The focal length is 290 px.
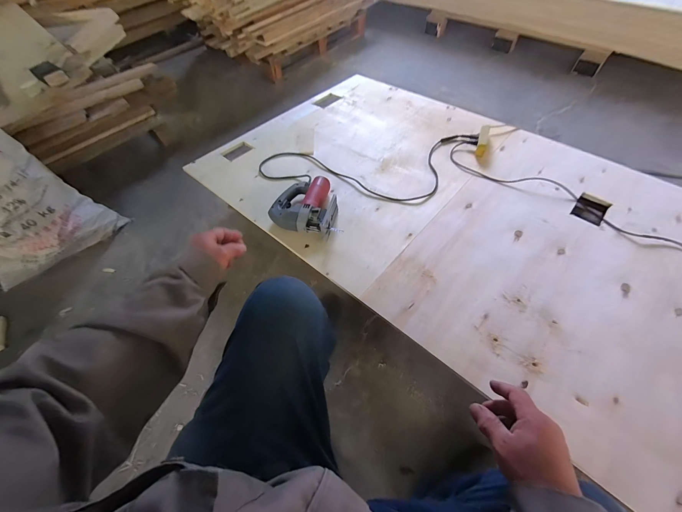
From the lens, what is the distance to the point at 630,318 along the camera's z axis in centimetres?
72.1

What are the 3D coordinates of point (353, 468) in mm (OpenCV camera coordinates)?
(33, 555, 755)

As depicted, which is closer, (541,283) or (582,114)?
(541,283)

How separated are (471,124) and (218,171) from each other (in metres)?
1.12

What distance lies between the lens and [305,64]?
6.761 ft

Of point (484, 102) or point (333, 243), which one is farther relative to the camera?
point (484, 102)

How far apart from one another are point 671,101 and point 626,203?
1104 mm

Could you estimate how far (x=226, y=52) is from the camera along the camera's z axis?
1.97 metres

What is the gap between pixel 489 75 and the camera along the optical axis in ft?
6.34

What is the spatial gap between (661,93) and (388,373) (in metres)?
2.09

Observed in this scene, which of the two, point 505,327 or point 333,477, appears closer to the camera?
point 333,477

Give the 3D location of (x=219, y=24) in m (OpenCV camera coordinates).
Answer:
(-0.802, -1.528, 1.904)

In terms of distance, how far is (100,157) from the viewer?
1469 mm

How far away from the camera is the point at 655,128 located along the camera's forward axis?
1468mm

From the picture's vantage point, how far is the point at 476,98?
1748 mm

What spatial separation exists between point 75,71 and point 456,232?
1.72m

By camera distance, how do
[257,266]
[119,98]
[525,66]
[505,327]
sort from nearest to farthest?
[505,327]
[257,266]
[119,98]
[525,66]

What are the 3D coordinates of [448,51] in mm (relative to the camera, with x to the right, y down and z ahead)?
(793, -1503, 2116)

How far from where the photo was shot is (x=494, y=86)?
1.81 metres

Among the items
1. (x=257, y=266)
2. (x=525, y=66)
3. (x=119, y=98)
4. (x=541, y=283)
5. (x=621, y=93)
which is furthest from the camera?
(x=525, y=66)

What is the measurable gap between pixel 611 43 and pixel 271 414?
244.8cm

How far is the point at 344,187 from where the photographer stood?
3.503 ft

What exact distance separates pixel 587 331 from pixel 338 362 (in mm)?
653
